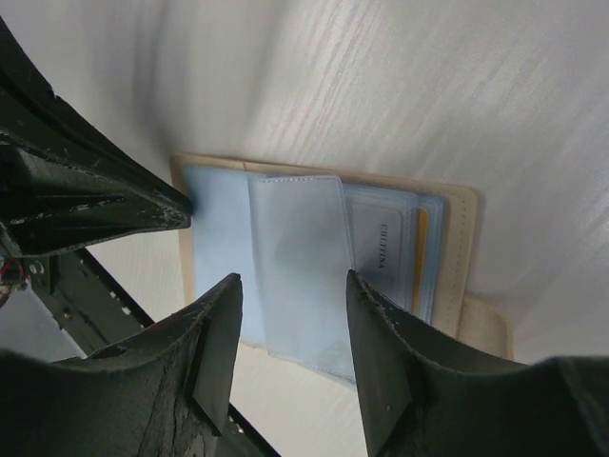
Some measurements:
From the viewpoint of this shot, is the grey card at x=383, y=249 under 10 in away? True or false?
True
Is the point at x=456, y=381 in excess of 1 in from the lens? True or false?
True
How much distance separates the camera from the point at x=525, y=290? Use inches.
Approximately 5.0 in
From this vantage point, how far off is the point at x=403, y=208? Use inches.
Approximately 5.4 in
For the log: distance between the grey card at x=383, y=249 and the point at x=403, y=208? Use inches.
Approximately 0.7 in
